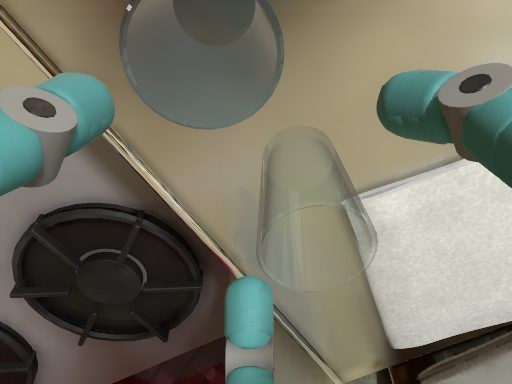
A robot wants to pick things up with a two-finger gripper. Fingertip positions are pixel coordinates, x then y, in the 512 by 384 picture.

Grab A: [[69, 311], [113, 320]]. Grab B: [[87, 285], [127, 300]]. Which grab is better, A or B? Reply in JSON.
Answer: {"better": "A", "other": "misses"}

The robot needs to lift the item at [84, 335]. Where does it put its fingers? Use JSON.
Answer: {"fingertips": [[80, 312], [103, 319]]}

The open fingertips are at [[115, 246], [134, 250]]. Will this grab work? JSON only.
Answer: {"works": true}

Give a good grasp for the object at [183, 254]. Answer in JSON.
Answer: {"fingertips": [[114, 234], [141, 245]]}

